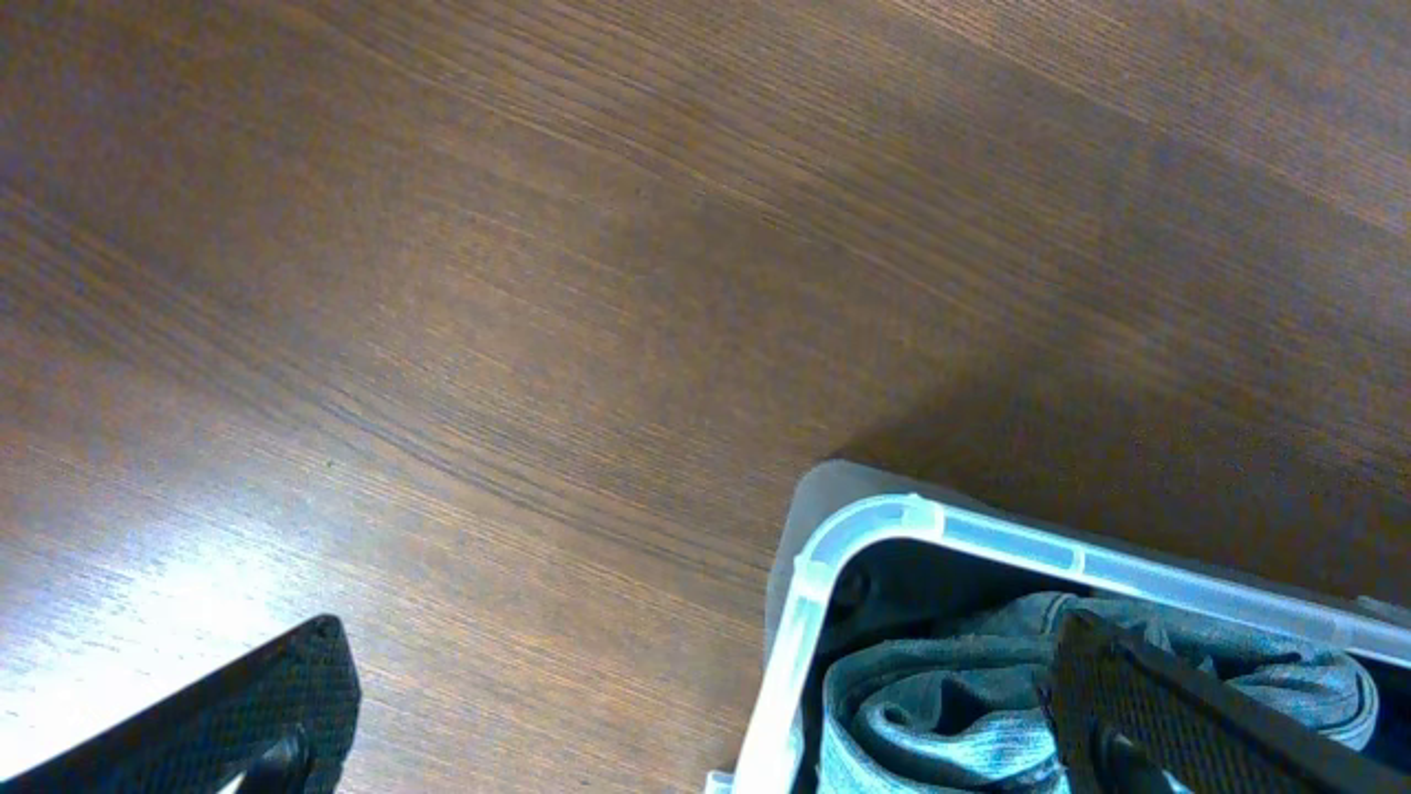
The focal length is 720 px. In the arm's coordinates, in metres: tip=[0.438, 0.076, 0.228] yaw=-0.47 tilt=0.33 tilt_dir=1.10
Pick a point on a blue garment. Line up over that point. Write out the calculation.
Blue garment: pixel (933, 715)
Going straight down, the gripper lands at: (706, 406)
Error right in the image ~ 0.069 m
Error up in the image ~ -0.074 m
Image right, in the arm's axes = (cos(yaw), sin(yaw)) = (cos(-0.47), sin(-0.47)) = (0.892, -0.453)
Image up, in the arm's axes = (-sin(yaw), cos(yaw)) = (0.453, 0.892)
Move = error right * image right + error up * image up = 0.069 * (0.892, -0.453) + (-0.074) * (0.453, 0.892) = (0.028, -0.097) m
New position = tip + move = (0.438, 0.076) + (0.028, -0.097) = (0.466, -0.021) m
Distance to move = sqrt(0.028**2 + (-0.097)**2) = 0.101 m
Lined up before the move (within 0.02 m)? 0.101 >= 0.02, so no
